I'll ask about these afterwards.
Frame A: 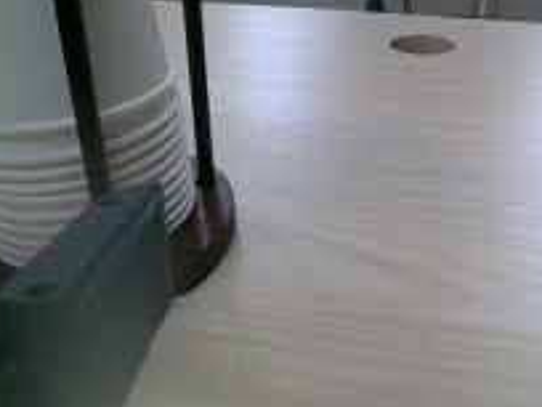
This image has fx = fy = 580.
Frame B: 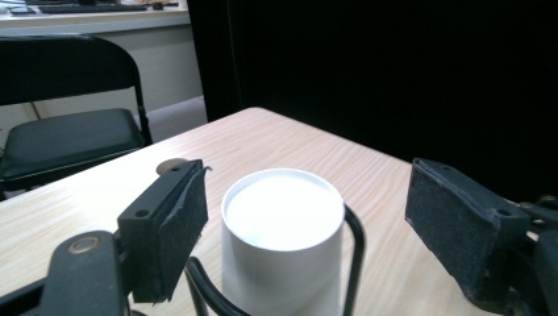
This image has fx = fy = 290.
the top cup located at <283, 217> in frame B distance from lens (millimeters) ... 137
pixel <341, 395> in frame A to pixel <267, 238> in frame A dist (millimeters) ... 80
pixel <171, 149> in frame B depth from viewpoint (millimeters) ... 462
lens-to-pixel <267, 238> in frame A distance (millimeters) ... 229
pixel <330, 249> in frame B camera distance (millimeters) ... 129
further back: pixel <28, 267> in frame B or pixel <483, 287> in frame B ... pixel <28, 267> in frame B
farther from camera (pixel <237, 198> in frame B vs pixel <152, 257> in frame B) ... pixel <237, 198> in frame B
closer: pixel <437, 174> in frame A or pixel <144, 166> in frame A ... pixel <144, 166> in frame A
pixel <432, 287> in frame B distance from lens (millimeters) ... 265
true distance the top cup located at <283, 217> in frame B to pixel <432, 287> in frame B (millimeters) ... 212
